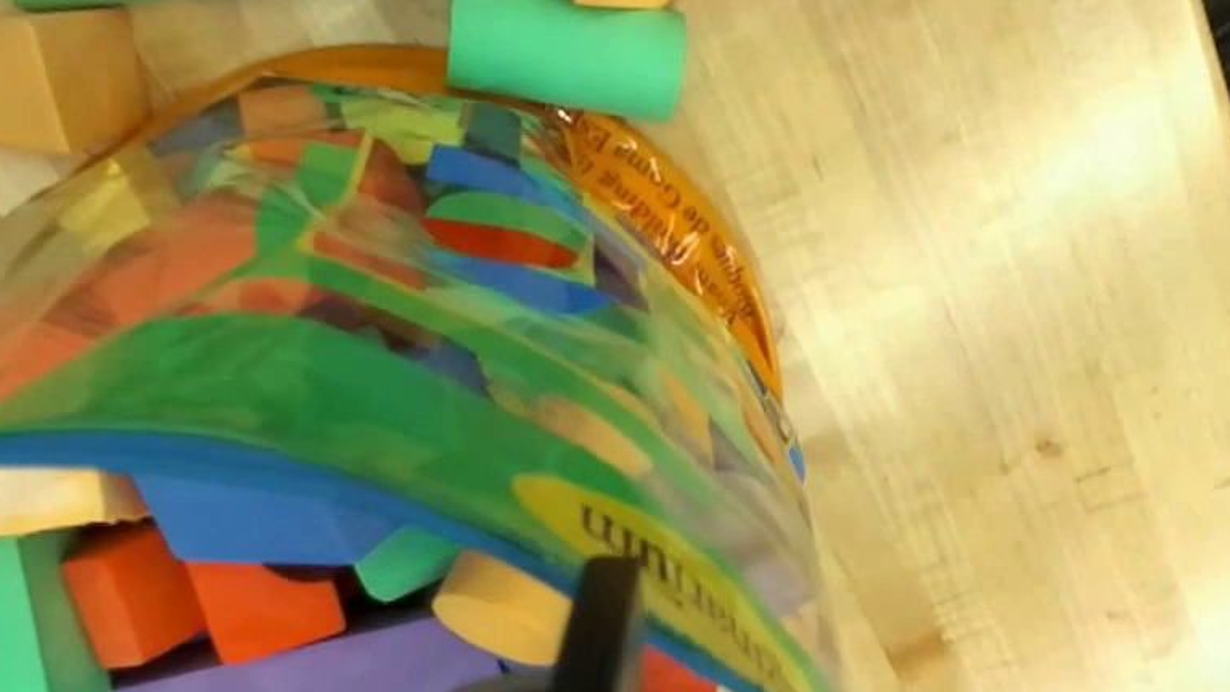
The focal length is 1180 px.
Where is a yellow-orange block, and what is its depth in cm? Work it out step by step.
Location: (32, 71)
Opposite edges: (27, 14), (35, 149)
Size in pixels = √((35 - 27)² + (149 - 14)²) = 135 px
Real size ≈ 3.9 cm
Depth = focal length × real size / size in pixels = 1180 × 3.9 / 135 = 34.1 cm
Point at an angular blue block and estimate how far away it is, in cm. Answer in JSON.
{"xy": [225, 522], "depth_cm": 33.4}
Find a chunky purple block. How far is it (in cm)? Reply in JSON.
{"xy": [369, 683], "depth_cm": 37.7}
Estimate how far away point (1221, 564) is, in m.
0.531
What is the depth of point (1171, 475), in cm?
51.0
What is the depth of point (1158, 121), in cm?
44.4
